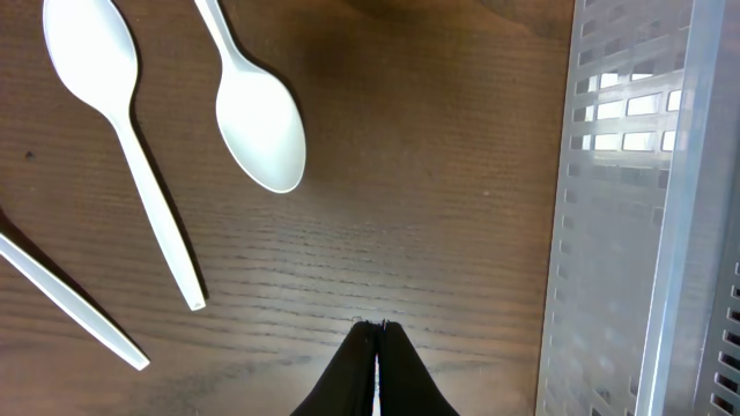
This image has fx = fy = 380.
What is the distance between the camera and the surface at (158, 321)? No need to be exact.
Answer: roughly 20 centimeters
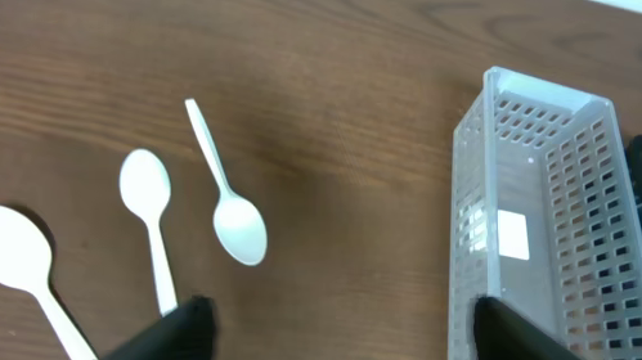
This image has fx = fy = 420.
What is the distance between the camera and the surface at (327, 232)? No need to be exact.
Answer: roughly 36 centimeters
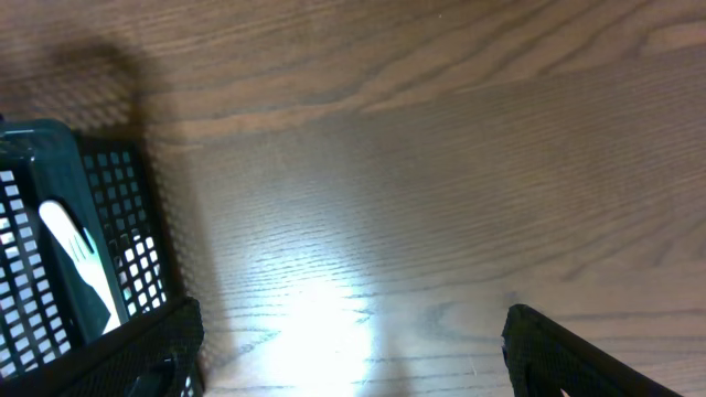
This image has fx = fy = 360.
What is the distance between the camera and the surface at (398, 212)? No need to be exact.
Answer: roughly 31 centimeters
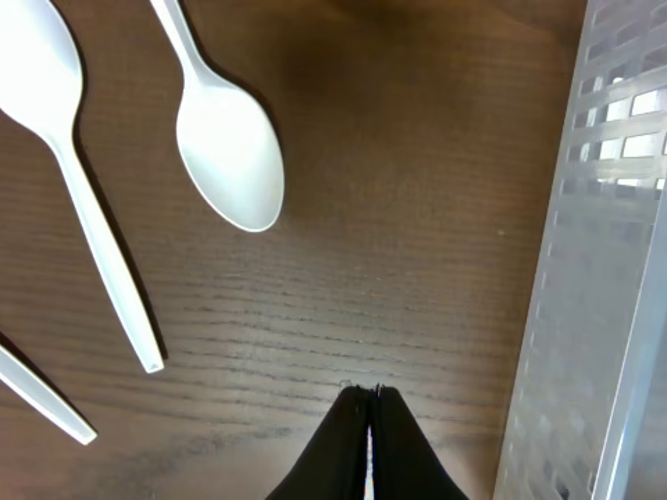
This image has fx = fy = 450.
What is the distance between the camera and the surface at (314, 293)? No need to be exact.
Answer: roughly 20 centimeters
